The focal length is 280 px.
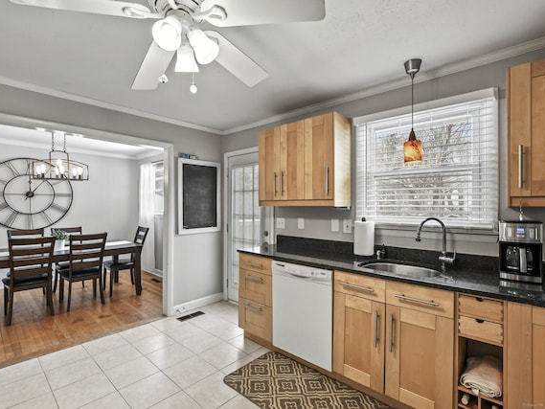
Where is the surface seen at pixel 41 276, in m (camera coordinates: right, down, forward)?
(-2.95, 0.92, 3.54)

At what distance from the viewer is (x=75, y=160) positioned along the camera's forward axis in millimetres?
5524

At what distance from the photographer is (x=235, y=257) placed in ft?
13.3

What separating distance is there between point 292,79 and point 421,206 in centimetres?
154

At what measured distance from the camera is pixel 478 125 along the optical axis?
7.05ft

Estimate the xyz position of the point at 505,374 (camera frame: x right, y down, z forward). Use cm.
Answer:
(125, 91, 154)

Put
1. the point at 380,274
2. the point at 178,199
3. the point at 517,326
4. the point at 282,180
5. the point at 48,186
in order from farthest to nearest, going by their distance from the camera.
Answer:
the point at 48,186
the point at 178,199
the point at 282,180
the point at 380,274
the point at 517,326

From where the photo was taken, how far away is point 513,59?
6.59 feet

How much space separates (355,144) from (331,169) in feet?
1.46

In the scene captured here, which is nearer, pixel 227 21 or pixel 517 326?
pixel 227 21

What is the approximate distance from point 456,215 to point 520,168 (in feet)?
1.99

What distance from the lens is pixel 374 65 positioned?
2228mm

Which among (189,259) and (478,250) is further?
(189,259)

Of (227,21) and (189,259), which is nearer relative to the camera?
(227,21)

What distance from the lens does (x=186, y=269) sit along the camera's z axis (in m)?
3.71

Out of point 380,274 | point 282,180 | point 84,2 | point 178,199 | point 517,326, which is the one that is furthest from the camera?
point 178,199

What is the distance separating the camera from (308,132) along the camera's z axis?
2659mm

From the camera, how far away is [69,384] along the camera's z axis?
2.18 m

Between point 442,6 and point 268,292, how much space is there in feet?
8.00

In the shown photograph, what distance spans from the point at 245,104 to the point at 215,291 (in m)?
2.62

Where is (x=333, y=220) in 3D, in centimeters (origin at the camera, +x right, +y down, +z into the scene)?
(63, 17, 291)

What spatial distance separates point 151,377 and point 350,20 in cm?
295

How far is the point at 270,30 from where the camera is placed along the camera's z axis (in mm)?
1748
